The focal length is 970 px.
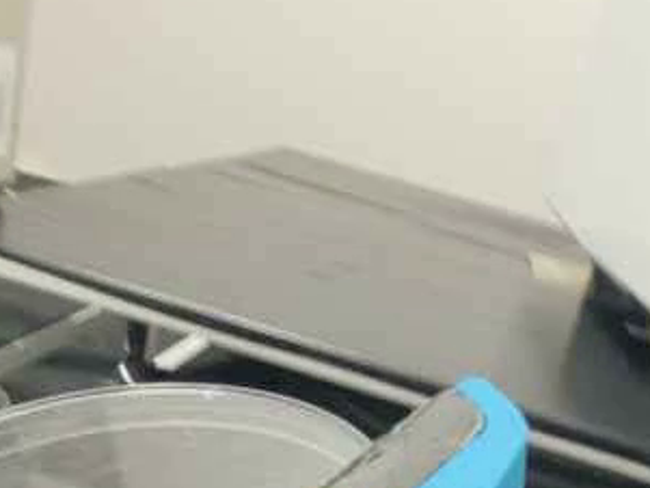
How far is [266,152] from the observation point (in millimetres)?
992

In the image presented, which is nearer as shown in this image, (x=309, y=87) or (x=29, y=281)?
(x=29, y=281)

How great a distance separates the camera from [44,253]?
452 millimetres

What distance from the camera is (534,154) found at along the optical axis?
101.9 cm

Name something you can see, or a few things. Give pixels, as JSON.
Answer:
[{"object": "lid", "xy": [113, 469]}]

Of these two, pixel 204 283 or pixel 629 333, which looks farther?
pixel 629 333

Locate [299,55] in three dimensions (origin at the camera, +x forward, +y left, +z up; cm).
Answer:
(106.3, 2.6, 20.0)

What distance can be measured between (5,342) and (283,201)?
22.5 cm

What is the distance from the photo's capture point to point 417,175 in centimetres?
105.4

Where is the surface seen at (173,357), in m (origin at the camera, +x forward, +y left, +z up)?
(0.789, 0.119, -0.091)

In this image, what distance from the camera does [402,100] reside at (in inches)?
41.07

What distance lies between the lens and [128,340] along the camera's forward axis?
73.8cm

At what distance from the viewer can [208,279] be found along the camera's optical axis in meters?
0.473

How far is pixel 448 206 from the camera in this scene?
933mm

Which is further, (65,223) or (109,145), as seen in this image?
(109,145)

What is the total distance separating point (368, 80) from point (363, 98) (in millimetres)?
19

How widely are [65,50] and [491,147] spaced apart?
18.86 inches

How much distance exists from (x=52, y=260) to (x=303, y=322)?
0.112 metres
